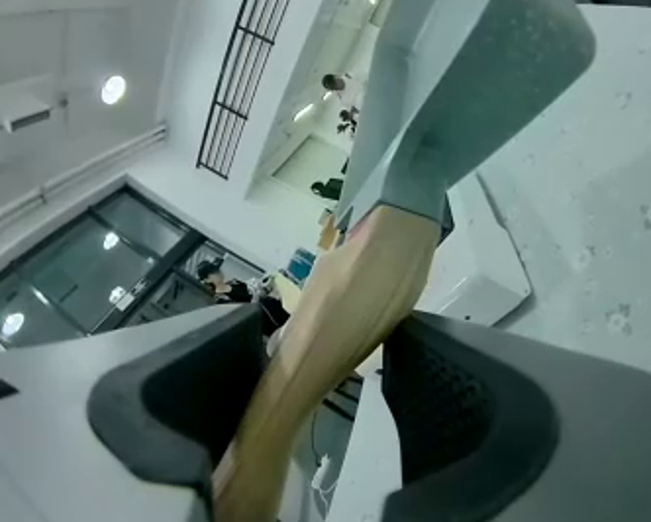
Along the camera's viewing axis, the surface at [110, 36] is three hundred fifty-nine centimetres out.
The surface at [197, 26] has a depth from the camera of four hundred one centimetres.
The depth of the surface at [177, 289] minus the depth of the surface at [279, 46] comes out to ninety-eight centimetres.
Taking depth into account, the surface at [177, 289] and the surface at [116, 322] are one hundred thirteen centimetres apart.
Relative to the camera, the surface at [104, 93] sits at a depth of three hundred seventy-eight centimetres.
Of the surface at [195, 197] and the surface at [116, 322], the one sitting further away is the surface at [195, 197].
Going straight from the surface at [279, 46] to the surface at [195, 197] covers three hundred thirty-eight centimetres.
